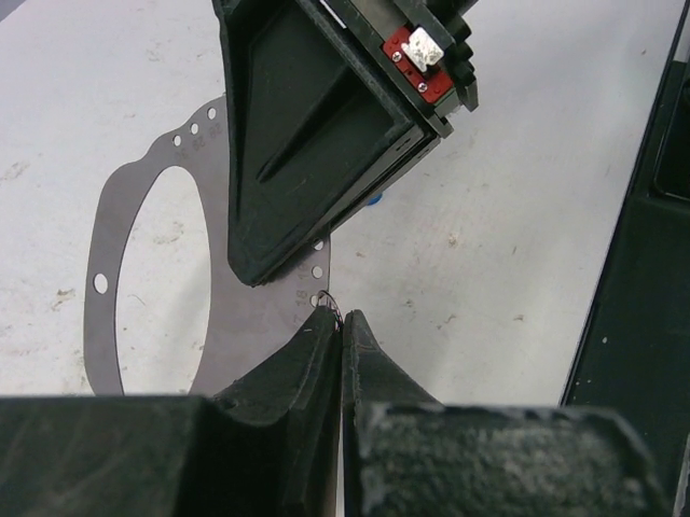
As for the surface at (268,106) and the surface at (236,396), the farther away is the surface at (268,106).
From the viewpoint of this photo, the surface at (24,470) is 31 mm away.
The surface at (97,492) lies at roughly 30 mm from the camera.
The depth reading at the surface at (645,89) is 368 mm.
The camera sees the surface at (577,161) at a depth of 346 mm.
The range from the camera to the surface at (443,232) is 335 mm.
